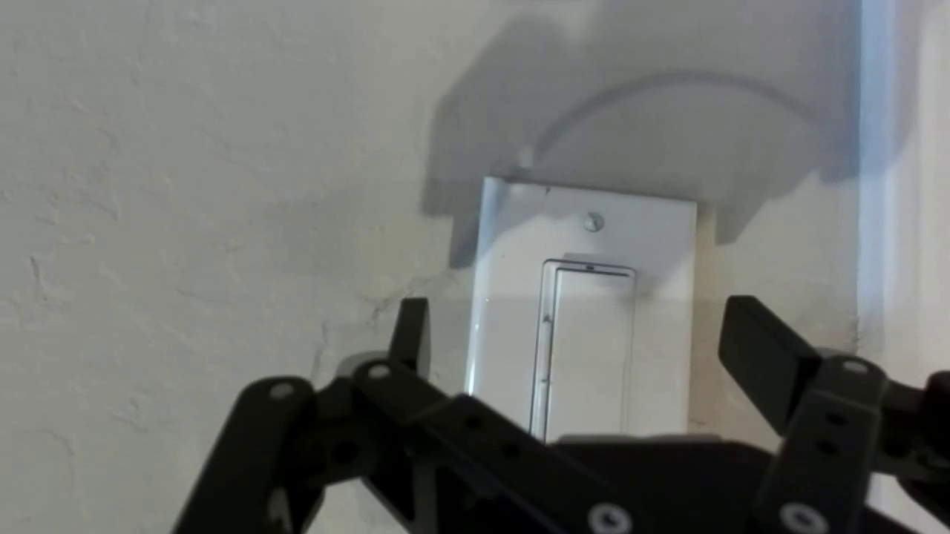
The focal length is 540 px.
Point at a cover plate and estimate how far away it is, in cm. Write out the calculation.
Pixel: (663, 311)
Edge pixels: (472, 306), (693, 321)
Apparent span = sqrt((693 - 472)**2 + (321 - 306)**2) = 222 px
True span ~ 7.8 cm
Depth = focal length * true span / apparent span = 540 * 7.8 / 222 = 19.0 cm
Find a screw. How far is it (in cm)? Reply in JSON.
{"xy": [592, 222], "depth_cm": 19.0}
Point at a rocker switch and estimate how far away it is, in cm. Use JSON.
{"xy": [591, 348], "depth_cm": 18.3}
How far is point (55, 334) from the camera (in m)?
0.18
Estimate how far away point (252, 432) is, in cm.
9.5
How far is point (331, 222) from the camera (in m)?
0.19
